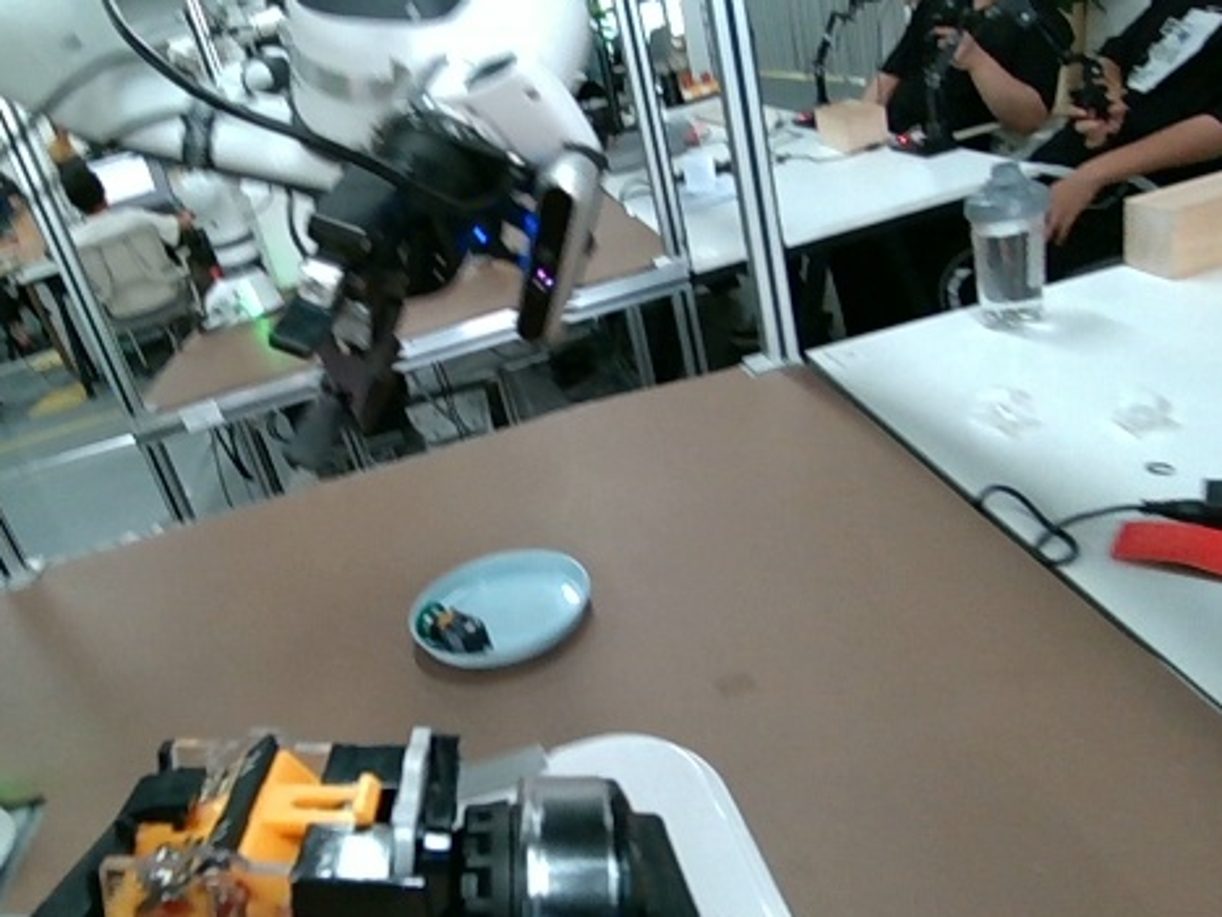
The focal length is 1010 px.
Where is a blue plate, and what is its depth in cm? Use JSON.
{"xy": [502, 607], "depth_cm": 101.6}
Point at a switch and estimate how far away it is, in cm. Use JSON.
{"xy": [306, 907], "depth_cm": 12.1}
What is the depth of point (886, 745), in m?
0.72
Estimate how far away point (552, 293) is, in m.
0.51
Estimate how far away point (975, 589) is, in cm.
85.2
